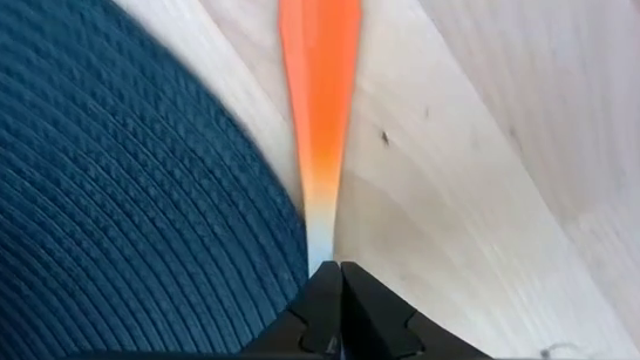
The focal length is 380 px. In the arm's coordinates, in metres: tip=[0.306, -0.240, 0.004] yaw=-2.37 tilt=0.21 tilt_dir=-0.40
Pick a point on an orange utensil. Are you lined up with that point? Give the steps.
Orange utensil: at (320, 22)
Where the gripper would land: (333, 263)
Error right in the image ≈ -0.005 m
Error up in the image ≈ 0.074 m
Image right, in the arm's axes = (cos(yaw), sin(yaw)) = (cos(-2.37), sin(-2.37)) = (-0.717, -0.697)
Image up, in the arm's axes = (-sin(yaw), cos(yaw)) = (0.697, -0.717)
Move = error right × image right + error up × image up = -0.005 × (-0.717, -0.697) + 0.074 × (0.697, -0.717) = (0.055, -0.050) m
Goal = tip + move = (0.306, -0.240) + (0.055, -0.050) = (0.361, -0.290) m
Distance to move = √(0.055² + (-0.050)²) = 0.074 m
Lined up (within 0.02 m)? 0.074 ≥ 0.02, so no
